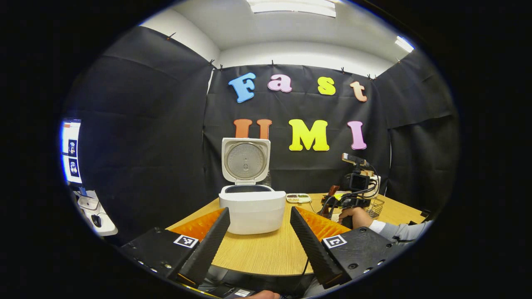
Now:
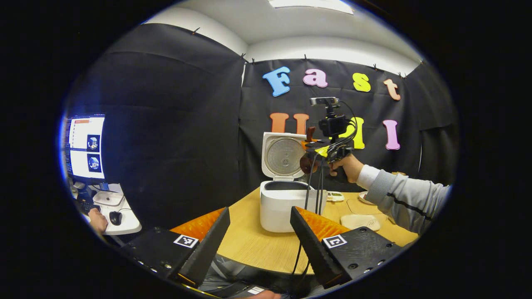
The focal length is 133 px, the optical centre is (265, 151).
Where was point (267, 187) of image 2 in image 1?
[228, 191]
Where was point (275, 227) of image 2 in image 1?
[239, 229]
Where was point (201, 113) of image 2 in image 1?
[166, 120]
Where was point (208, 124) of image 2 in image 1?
[173, 131]
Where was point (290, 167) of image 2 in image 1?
[250, 172]
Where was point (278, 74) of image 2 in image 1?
[244, 81]
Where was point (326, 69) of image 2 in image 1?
[291, 75]
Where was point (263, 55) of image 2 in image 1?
[232, 61]
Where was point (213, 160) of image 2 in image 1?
[179, 167]
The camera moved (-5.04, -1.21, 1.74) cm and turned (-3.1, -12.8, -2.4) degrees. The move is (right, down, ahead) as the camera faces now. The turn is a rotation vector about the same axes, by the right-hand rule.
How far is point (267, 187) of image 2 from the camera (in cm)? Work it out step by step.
In image 1: (228, 191)
Lens distortion: too large to triangulate
Depth: about 53.1 cm
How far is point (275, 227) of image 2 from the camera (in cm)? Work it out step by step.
In image 1: (239, 229)
Lens distortion: too large to triangulate
Depth: about 36.2 cm
